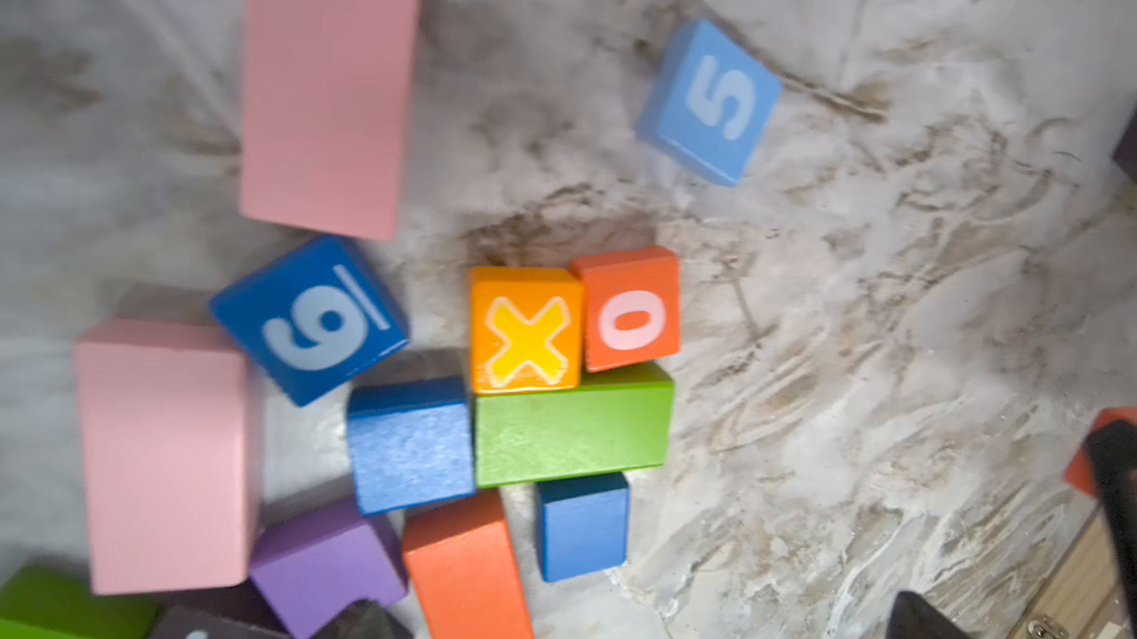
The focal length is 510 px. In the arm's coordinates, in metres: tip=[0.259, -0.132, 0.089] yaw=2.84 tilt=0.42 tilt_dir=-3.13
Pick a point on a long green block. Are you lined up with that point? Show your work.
Long green block: pixel (596, 428)
Going straight down, the gripper lands at: (553, 452)
Gap right in the image ~ 0.013 m
Gap up in the image ~ 0.004 m
Image right, in the arm's axes = (cos(yaw), sin(yaw)) = (cos(2.84), sin(2.84)) = (-0.955, 0.297)
Image up, in the arm's axes = (-sin(yaw), cos(yaw)) = (-0.297, -0.955)
Move = gap right * image right + gap up * image up = 0.013 * (-0.955, 0.297) + 0.004 * (-0.297, -0.955) = (-0.014, 0.000) m
Goal = tip + move = (0.259, -0.132) + (-0.014, 0.000) = (0.245, -0.132) m
Distance to move = sqrt((-0.014)**2 + 0.000**2) = 0.014 m
Lined up (within 0.02 m)? 0.014 < 0.02, so yes
